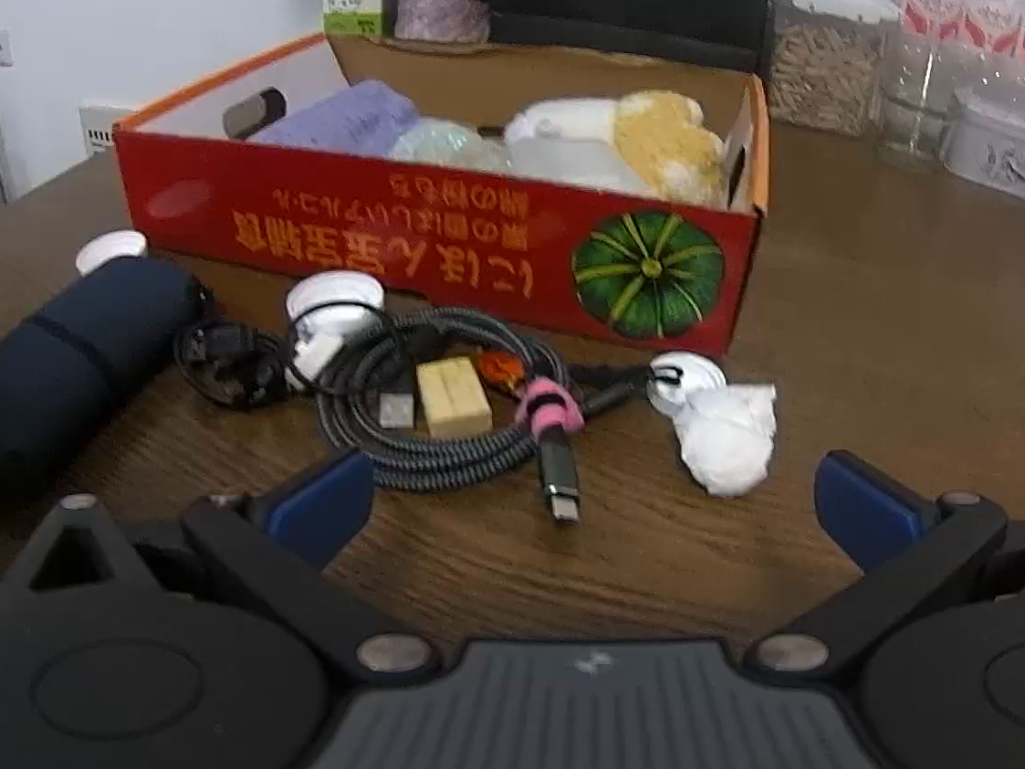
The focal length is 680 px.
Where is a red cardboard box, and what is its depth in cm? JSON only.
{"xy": [540, 254], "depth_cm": 26.9}
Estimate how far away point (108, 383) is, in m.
0.20
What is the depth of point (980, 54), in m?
0.53
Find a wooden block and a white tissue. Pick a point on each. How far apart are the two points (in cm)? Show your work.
Wooden block: pixel (454, 402), depth ≈ 23.1 cm
White tissue: pixel (723, 426), depth ≈ 22.0 cm
Offset in the image plane ≈ 9.1 cm
Depth offset = 23.1 - 22.0 = 1.1 cm
Total distance = √(offset in the image plane² + depth offset²) = √(9.1² + 1.1²) = 9.2 cm
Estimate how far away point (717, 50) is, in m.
0.57
